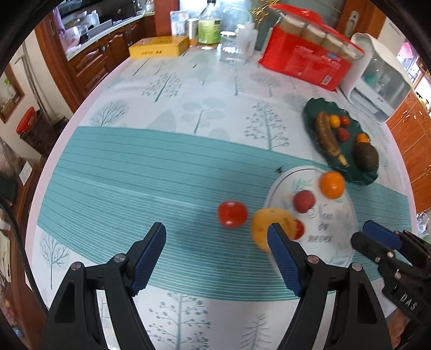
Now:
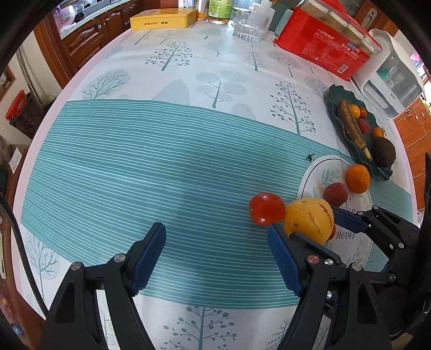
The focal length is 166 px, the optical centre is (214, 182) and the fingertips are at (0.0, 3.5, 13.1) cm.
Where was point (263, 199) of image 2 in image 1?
[230, 206]
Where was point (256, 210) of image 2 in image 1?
[223, 215]
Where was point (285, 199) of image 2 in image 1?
[253, 206]
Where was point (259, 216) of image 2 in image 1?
[226, 220]
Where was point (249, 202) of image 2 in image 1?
[218, 208]
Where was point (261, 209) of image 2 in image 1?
[228, 214]
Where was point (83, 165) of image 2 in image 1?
[92, 180]
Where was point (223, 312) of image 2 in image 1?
[198, 300]
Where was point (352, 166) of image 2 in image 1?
[326, 173]
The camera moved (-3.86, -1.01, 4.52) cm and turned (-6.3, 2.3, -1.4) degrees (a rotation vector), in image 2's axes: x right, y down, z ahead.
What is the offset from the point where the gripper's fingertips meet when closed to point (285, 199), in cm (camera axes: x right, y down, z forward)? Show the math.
In image 1: (253, 206)
Lens distortion: too large to triangulate
Estimated depth ≈ 17.8 cm
Right of the camera ≈ 8.2 cm
Down from the camera ≈ 1.9 cm
From the fingertips = (right, down, depth) − fingertips = (8.2, 1.9, 17.8) − (0.0, 3.5, 13.1) = (8.2, -1.6, 4.7) cm
If I closed now, would that point be between the fingertips? no
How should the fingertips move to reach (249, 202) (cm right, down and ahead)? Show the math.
In image 1: (218, 208)
Lens distortion: small
Without the rotation = (218, 208) rotated by (6.3, -2.3, 1.4) degrees = (211, 190)
Parallax in x = 211 − 249 = -38 px
Pixels from centre = 211 − 214 = -3 px
Depth = (focal length × move right − pixels from centre × move ahead) / parallax = (166 × (-3.86) − (-3) × 4.52) / (-38) = (-640.76 − (-13.56)) / (-38) = -627.2 / (-38) = 16.5 cm
Right of the camera ≈ 3.6 cm
Down from the camera ≈ 2.1 cm
From the fingertips = (right, down, depth) − fingertips = (3.6, 2.1, 16.5) − (0.0, 3.5, 13.1) = (3.6, -1.4, 3.4) cm
If I closed now, would that point be between the fingertips? no
